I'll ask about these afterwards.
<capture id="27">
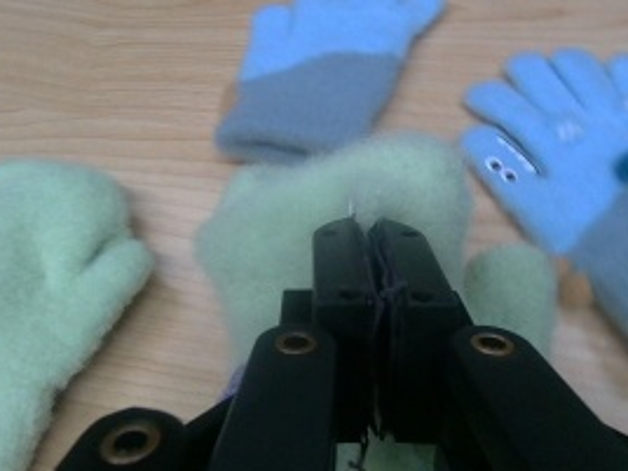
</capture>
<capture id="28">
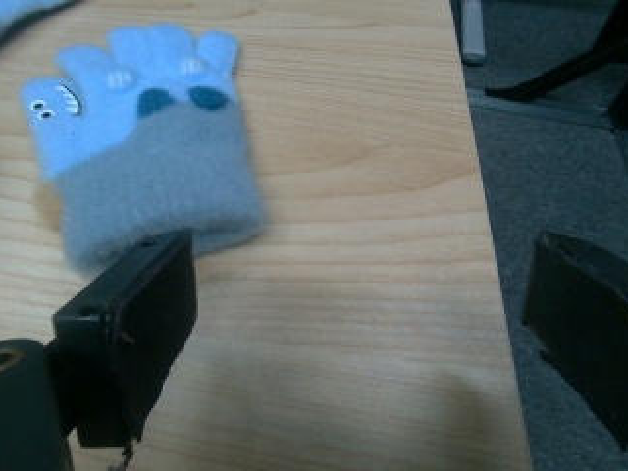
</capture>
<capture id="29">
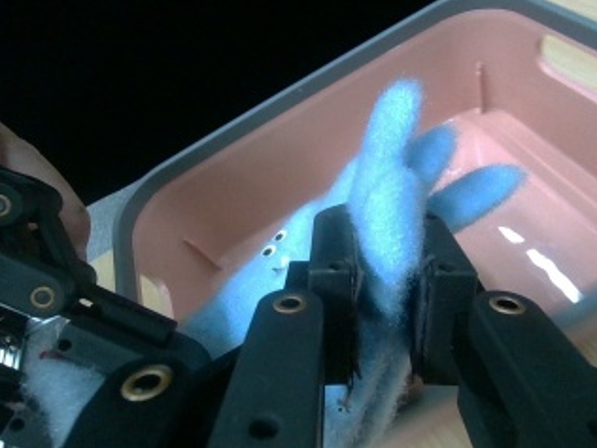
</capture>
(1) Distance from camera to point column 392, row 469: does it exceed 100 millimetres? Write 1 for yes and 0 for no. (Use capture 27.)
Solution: 0
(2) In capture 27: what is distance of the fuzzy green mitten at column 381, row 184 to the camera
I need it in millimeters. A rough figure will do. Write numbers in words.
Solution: one hundred three millimetres
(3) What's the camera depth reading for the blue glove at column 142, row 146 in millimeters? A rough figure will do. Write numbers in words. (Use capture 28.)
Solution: one hundred forty-two millimetres
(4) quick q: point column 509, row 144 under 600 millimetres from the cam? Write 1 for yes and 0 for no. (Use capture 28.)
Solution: 0
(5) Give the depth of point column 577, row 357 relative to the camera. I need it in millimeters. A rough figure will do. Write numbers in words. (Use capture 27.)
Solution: one hundred fifty-three millimetres
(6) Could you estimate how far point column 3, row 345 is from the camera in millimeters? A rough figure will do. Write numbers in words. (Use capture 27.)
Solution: one hundred fifty-five millimetres
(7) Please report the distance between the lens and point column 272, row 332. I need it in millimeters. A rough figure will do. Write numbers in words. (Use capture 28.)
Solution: one hundred nineteen millimetres
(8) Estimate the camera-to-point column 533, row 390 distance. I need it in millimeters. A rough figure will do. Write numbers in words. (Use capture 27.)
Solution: sixty-one millimetres
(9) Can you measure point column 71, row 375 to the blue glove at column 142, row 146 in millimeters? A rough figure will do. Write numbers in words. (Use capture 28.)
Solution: ninety-five millimetres
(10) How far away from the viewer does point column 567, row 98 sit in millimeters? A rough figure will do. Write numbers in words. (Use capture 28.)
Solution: one thousand two hundred fourteen millimetres
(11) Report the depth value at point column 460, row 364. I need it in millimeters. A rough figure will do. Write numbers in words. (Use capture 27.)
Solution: sixty-seven millimetres
